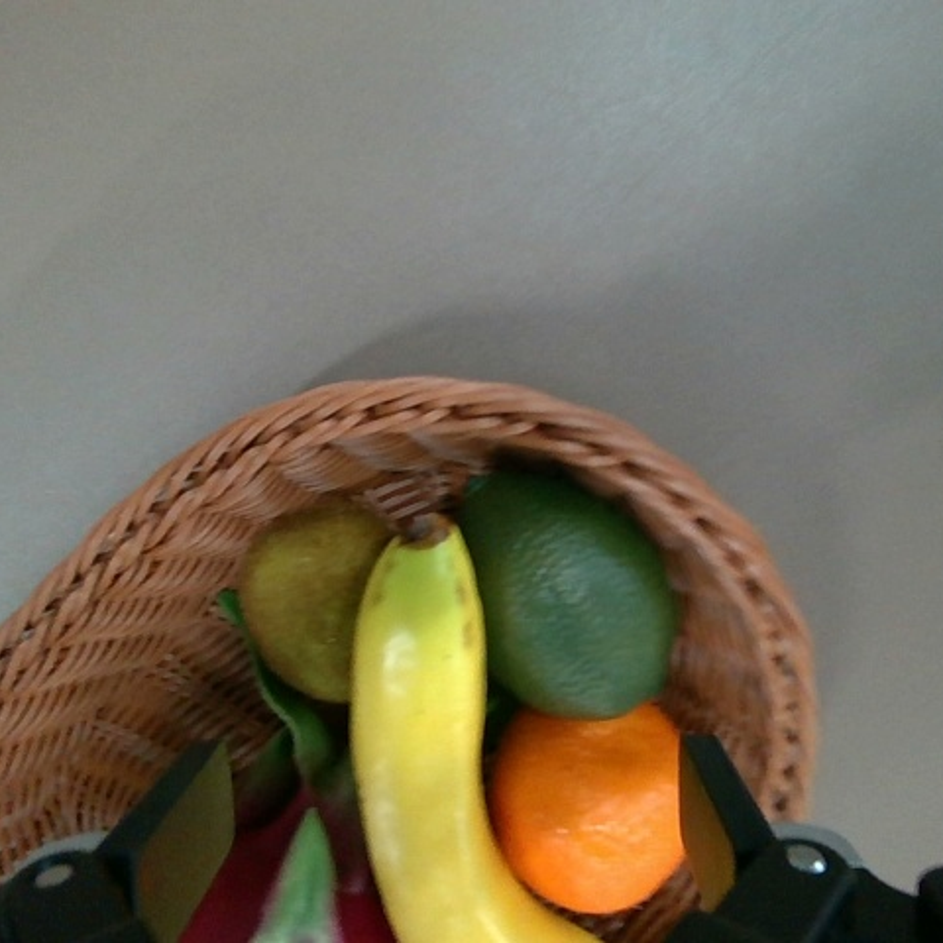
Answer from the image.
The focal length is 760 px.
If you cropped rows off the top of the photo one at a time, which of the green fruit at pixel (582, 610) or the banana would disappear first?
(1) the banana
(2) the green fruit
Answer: 2
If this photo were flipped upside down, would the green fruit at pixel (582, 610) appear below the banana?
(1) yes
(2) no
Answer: 1
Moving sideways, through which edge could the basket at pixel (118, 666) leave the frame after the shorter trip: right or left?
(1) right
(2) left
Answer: 2
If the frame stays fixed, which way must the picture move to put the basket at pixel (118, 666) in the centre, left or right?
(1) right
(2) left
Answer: 1
